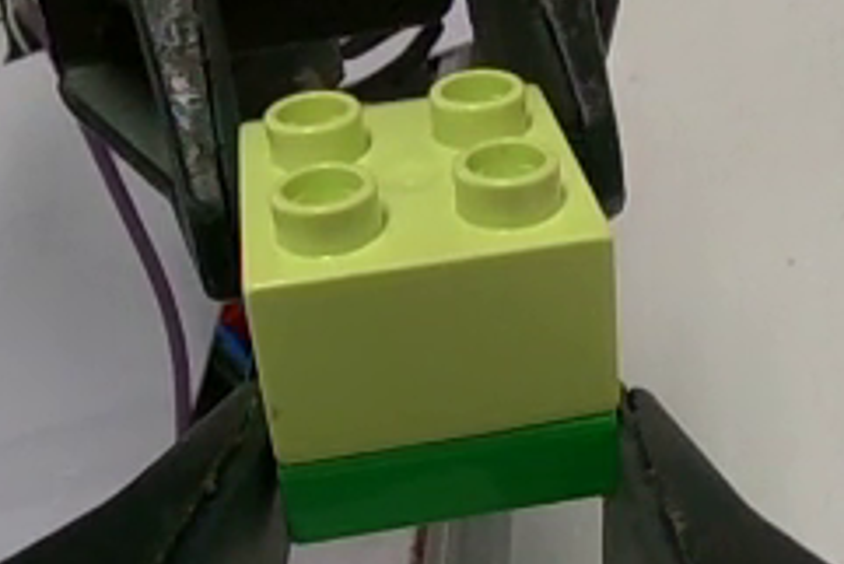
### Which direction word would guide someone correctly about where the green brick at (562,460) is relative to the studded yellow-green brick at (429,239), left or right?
Right.

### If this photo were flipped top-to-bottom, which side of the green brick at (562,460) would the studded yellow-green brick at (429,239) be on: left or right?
Left.

